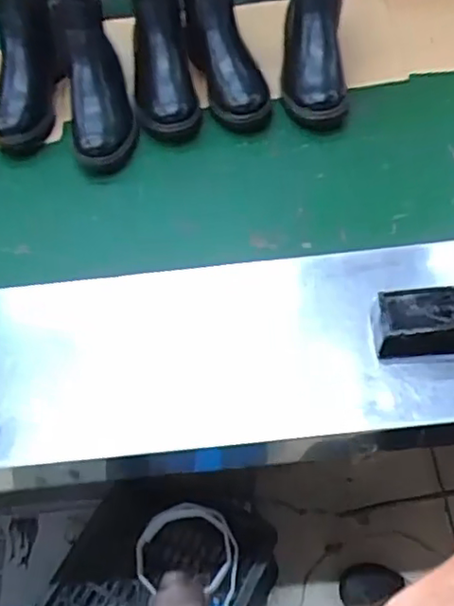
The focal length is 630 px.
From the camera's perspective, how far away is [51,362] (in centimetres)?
68.2

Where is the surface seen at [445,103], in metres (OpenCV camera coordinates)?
(0.310, -0.277, 0.946)

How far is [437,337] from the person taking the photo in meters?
0.642

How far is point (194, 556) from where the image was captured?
106.7 cm

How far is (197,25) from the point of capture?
973 mm

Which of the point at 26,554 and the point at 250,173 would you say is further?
the point at 26,554

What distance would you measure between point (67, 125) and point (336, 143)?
38.4 cm

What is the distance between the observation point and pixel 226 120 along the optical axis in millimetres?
915

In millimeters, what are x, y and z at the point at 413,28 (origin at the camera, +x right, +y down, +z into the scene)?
(302, -437, 1094)

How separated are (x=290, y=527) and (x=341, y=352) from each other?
2.378ft

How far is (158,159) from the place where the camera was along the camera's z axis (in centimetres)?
89.5

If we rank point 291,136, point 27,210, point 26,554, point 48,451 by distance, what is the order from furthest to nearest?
1. point 26,554
2. point 291,136
3. point 27,210
4. point 48,451

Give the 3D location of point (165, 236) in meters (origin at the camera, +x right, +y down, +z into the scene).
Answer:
(-0.081, -0.085, 0.846)

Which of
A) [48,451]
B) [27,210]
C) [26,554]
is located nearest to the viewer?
[48,451]

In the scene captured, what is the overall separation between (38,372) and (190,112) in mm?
432

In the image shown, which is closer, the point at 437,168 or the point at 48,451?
the point at 48,451

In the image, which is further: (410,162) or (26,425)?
(410,162)

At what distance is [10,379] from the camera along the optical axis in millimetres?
663

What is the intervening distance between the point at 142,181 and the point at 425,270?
387 millimetres

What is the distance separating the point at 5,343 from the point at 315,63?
542 millimetres

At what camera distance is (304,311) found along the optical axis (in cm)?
73.0

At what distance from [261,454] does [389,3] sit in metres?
0.830

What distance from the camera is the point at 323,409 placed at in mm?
631
